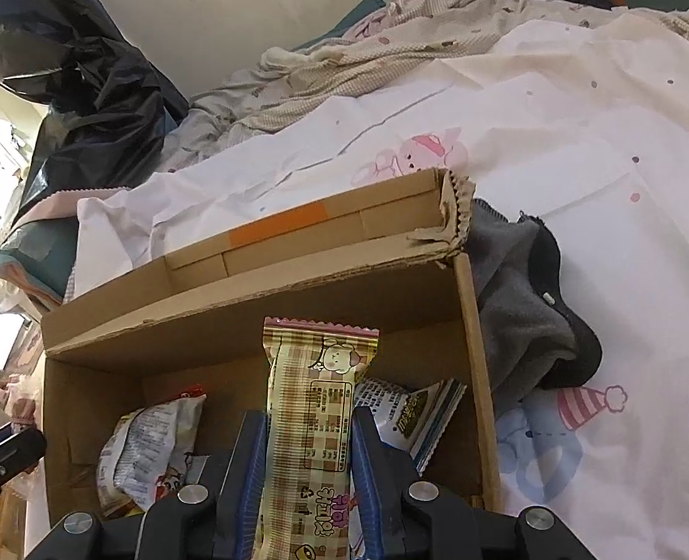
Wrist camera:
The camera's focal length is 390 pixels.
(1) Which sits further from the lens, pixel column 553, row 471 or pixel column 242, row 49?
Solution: pixel column 242, row 49
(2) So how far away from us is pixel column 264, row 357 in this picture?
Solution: 0.265 m
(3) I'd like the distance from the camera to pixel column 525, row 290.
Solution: 0.230 m
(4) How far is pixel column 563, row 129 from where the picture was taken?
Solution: 0.386 m
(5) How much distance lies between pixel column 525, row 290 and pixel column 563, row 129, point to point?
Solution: 0.286 m
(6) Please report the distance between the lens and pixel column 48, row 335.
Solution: 0.225 m
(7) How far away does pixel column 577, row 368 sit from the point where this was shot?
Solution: 0.205 m
